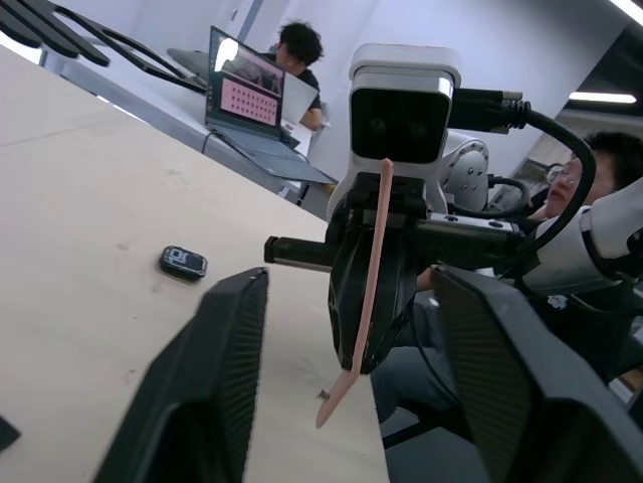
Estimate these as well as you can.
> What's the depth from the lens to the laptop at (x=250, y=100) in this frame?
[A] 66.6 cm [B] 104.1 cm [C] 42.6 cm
B
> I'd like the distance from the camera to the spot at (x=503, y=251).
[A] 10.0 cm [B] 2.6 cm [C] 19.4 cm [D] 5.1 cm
C
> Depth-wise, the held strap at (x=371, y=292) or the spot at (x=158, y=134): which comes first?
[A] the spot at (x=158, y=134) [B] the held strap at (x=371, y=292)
B
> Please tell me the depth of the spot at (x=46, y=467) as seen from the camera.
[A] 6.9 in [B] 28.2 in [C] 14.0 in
A
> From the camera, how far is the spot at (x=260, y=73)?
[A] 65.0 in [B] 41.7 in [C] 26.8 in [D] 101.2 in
B
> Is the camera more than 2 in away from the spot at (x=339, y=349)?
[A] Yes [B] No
A
